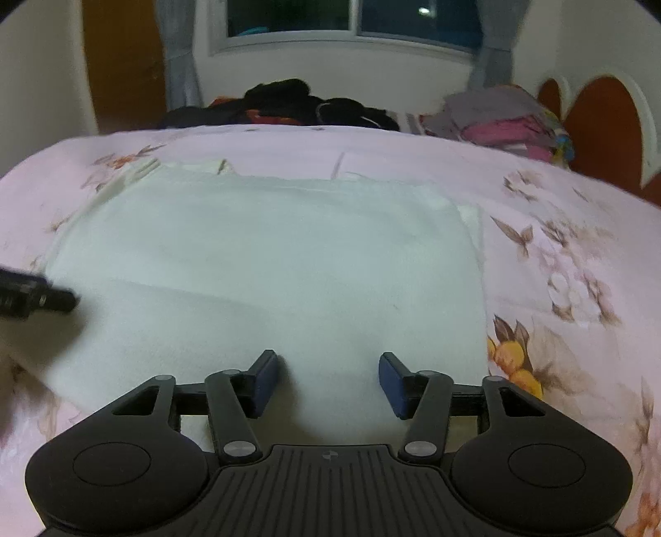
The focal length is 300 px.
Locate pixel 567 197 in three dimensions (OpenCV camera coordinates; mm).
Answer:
(344, -124, 328)

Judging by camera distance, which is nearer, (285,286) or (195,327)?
(195,327)

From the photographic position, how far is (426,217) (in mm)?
245

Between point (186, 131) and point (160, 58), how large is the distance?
182.0 centimetres

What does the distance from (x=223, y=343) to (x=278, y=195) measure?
163 mm

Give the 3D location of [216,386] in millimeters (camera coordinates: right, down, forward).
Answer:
(-34, 31, 86)

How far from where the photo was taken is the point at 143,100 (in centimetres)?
164.2

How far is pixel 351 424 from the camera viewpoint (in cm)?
12.0

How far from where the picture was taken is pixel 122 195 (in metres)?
0.290

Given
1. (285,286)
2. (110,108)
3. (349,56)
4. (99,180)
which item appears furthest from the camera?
(110,108)

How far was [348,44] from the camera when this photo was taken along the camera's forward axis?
1.398 meters

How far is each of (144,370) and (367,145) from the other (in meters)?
0.362

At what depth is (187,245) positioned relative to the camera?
0.223 metres

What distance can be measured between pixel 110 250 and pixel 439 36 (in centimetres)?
196.1

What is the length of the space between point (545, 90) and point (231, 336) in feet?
6.602

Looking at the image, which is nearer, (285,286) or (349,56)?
(285,286)

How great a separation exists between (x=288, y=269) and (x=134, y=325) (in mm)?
111

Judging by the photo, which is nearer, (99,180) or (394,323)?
(394,323)

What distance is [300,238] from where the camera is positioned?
8.87 inches

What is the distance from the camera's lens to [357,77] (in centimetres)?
151.8

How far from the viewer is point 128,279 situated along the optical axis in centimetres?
19.8

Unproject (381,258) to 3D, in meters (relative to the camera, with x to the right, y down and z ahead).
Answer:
(0.037, -0.018, 0.211)

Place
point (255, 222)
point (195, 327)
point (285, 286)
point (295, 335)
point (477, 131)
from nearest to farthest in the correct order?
point (295, 335), point (195, 327), point (285, 286), point (255, 222), point (477, 131)
